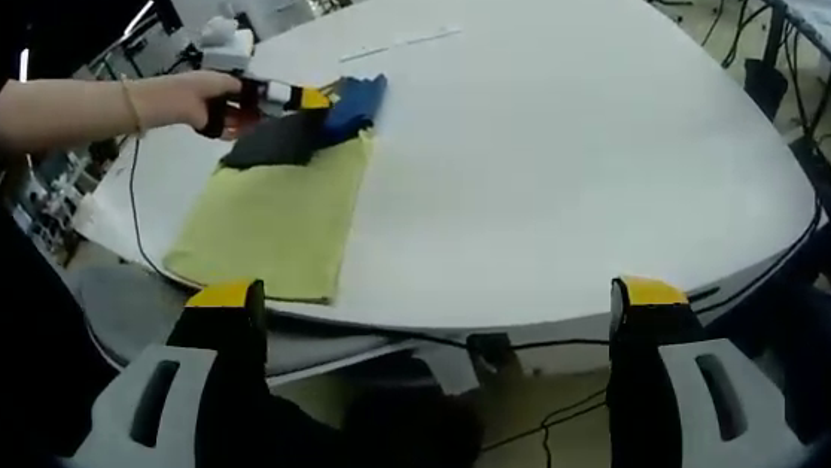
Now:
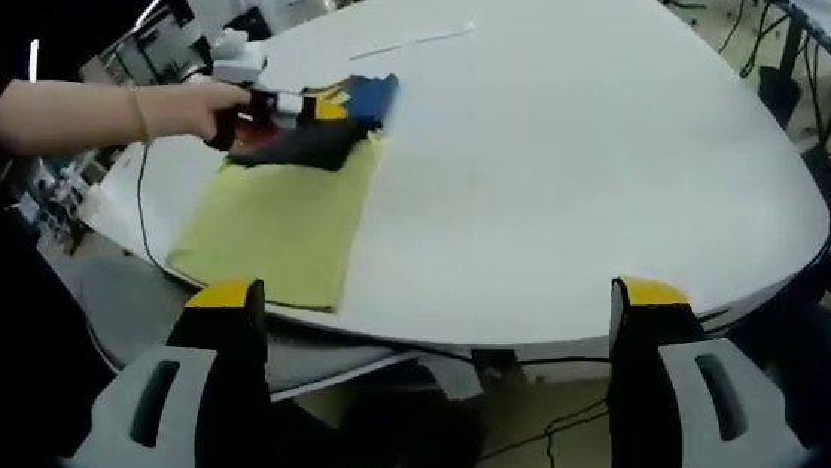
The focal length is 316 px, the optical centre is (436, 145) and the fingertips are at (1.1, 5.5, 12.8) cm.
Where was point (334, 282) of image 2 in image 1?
[330, 276]
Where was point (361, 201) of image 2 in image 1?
[354, 198]
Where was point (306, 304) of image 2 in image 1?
[302, 298]
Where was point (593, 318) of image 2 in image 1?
[588, 301]
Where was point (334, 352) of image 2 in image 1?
[330, 342]
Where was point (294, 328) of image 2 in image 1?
[292, 322]
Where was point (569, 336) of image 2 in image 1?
[564, 315]
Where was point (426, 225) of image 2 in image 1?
[418, 218]
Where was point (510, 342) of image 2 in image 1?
[504, 324]
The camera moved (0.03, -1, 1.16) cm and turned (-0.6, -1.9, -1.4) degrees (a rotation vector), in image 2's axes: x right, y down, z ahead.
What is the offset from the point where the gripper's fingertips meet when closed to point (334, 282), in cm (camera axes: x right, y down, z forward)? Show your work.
Match in image 1: (330, 276)
Lens distortion: too large to triangulate
Estimated depth ≈ 27.6 cm
Right of the camera ≈ -9.9 cm
Down from the camera ≈ 13.4 cm
From the fingertips = (right, down, depth) − fingertips = (-9.9, 13.4, 27.6) − (1.1, 5.5, 12.8) = (-11.0, 7.9, 14.8) cm
Between the fingers? no
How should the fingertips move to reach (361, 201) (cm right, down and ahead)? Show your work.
Match in image 1: (354, 198)
Lens distortion: small
Corrected for the turn = (354, 198) rotated by (0.6, 1.9, 1.4) degrees = (364, 192)
Parallax in y = 192 − 201 = -9 px, too small to triangulate
Estimated depth ≈ 34.9 cm
Right of the camera ≈ -8.6 cm
Down from the camera ≈ 6.4 cm
From the fingertips = (right, down, depth) − fingertips = (-8.6, 6.4, 34.9) − (1.1, 5.5, 12.8) = (-9.7, 0.9, 22.1) cm
Between the fingers? no
